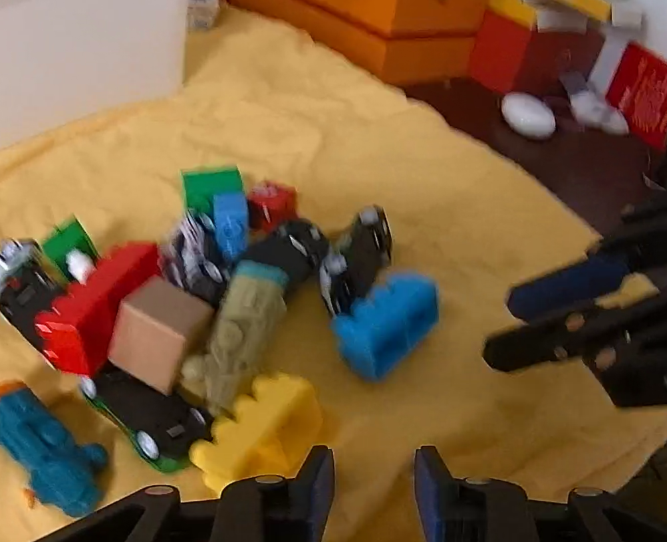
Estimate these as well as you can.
Tell me how far into the scene the spot at pixel <384, 451> sits, measured from the camera. I need it in metres.
Answer: 0.186 m
Is it the spot at pixel <567, 165> or the spot at pixel <177, 144> that's farther from the camera?
Answer: The spot at pixel <567, 165>
Which of the spot at pixel <563, 428> and the spot at pixel <346, 147> is at the front, depth-wise?
Answer: The spot at pixel <563, 428>
Report the depth value at the spot at pixel <494, 214>. I need it in metres.
Answer: 0.302 m
the depth at the spot at pixel <490, 243> (metres)?
Answer: 0.283 m
